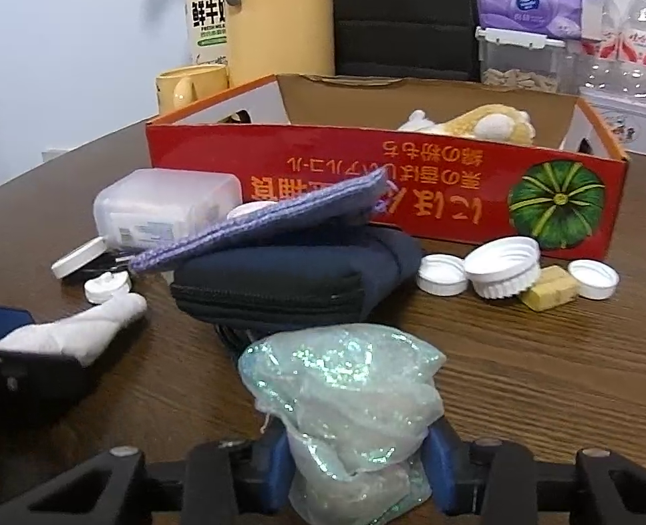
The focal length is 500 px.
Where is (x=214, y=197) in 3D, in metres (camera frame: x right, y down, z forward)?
(-0.068, -0.041, 0.306)

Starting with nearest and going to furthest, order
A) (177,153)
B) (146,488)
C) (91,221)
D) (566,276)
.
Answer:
(146,488)
(566,276)
(177,153)
(91,221)

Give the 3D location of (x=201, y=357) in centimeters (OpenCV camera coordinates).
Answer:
(-5.7, 4.3, 22.4)

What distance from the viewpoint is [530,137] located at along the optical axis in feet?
0.958

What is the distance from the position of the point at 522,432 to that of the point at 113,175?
457 millimetres

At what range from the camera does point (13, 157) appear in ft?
4.639

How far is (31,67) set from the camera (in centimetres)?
117.6

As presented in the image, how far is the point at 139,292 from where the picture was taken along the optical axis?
10.83 inches

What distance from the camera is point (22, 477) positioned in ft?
0.532

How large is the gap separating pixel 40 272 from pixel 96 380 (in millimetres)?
143

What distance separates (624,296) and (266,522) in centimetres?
22.7

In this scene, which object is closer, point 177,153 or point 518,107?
point 177,153

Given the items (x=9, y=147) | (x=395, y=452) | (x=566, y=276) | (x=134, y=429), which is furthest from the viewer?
(x=9, y=147)

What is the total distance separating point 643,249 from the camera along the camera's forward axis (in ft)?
0.975

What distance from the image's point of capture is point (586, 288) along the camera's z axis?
243 mm

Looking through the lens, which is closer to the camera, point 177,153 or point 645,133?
point 177,153

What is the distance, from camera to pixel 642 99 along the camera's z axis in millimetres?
541

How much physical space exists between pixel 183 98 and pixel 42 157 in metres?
1.047

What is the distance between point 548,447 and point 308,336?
10.6 centimetres

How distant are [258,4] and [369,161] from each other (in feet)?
1.181

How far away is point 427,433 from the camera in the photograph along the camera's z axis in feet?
0.368

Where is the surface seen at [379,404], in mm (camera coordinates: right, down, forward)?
(13, 34, 114)

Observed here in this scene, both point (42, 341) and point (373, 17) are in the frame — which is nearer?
point (42, 341)
